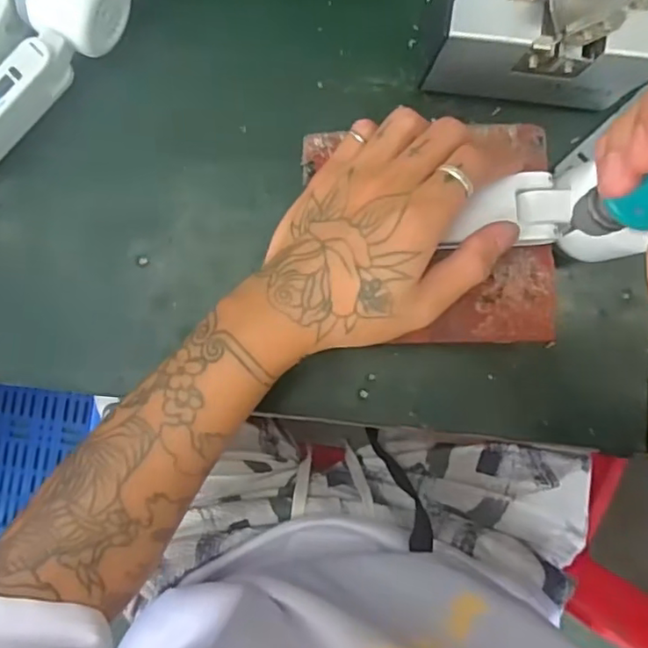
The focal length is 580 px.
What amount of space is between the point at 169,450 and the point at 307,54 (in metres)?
0.276

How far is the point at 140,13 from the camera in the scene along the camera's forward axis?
379mm

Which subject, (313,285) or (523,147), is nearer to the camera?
(313,285)

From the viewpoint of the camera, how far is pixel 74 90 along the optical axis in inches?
14.66

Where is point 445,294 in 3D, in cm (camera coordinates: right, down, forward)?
(6.2, -1.6, 30.8)

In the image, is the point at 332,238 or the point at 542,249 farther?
the point at 542,249

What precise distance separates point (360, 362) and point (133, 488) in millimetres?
164

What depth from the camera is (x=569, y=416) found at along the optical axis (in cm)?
39.9

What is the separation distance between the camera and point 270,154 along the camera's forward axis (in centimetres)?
38.5

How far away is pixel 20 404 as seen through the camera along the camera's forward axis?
1106 mm

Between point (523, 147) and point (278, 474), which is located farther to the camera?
point (278, 474)

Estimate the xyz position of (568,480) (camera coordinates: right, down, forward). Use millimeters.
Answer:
(218, 139, 563)

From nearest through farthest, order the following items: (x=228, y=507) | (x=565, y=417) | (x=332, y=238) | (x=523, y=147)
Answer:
(x=332, y=238) < (x=523, y=147) < (x=565, y=417) < (x=228, y=507)

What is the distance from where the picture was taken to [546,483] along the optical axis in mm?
553

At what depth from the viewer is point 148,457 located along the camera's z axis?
301 millimetres

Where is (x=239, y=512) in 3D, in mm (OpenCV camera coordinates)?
(-77, 163, 514)

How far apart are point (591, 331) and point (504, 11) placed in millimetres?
205

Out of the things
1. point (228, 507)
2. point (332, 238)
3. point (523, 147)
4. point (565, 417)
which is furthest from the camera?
point (228, 507)

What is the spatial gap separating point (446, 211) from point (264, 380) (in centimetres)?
12.9

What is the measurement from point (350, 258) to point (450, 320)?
0.294 feet

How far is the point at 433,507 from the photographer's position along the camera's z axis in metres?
0.551

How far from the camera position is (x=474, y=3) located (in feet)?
1.025

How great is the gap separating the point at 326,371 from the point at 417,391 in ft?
0.197
